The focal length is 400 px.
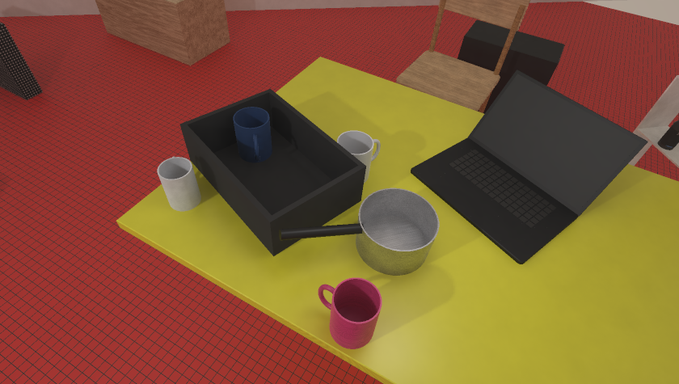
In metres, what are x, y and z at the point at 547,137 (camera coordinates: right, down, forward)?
(0.541, -0.141, 1.030)

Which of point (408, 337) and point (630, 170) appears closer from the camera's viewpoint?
point (408, 337)

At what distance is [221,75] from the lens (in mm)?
2766

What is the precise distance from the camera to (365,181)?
1.030 meters

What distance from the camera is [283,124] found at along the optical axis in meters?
1.091

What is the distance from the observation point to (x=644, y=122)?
5.641 feet

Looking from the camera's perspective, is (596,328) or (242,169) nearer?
(596,328)

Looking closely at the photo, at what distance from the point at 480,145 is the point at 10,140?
2474mm

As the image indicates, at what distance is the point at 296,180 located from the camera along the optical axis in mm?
1014

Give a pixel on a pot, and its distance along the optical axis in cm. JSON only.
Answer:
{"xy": [388, 227], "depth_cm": 92.9}

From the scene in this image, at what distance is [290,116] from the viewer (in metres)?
1.036

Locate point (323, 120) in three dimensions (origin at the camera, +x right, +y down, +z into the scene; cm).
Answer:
(-4.8, -21.7, 119.5)

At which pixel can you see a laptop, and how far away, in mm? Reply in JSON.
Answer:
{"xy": [529, 166], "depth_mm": 1055}

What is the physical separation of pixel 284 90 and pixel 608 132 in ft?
2.978

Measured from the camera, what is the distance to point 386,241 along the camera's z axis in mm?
902

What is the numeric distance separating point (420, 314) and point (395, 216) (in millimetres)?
247

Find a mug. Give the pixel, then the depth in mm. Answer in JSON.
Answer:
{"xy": [253, 136], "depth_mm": 971}

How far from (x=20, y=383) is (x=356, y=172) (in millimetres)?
1446

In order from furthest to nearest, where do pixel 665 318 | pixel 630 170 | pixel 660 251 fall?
pixel 630 170 → pixel 660 251 → pixel 665 318

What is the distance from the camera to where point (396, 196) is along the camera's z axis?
0.905m
